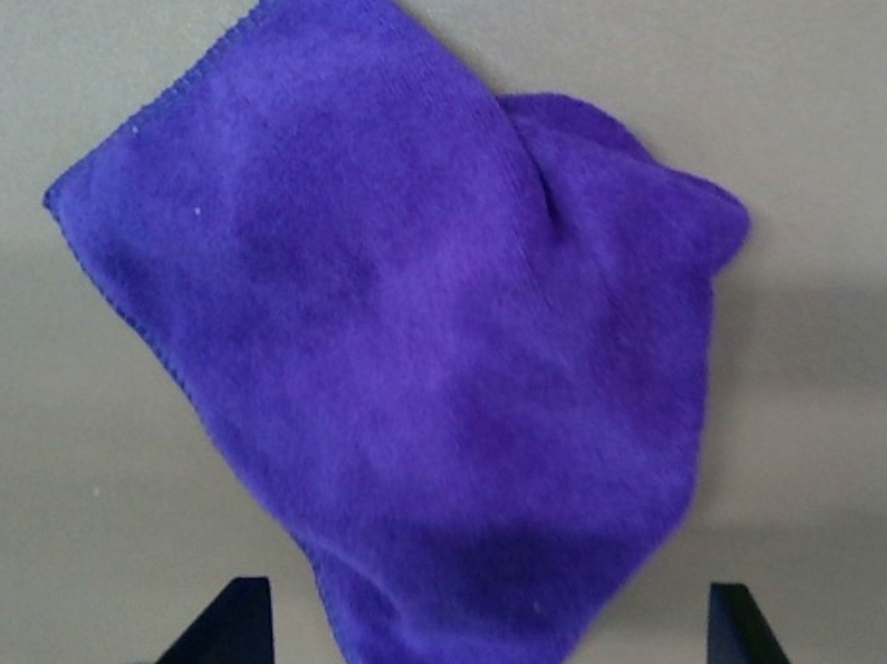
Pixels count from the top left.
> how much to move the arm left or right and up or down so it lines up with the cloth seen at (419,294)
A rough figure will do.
left: 2 cm and up: 7 cm
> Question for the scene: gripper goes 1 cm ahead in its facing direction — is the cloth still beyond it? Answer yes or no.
yes
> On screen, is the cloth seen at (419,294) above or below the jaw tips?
above
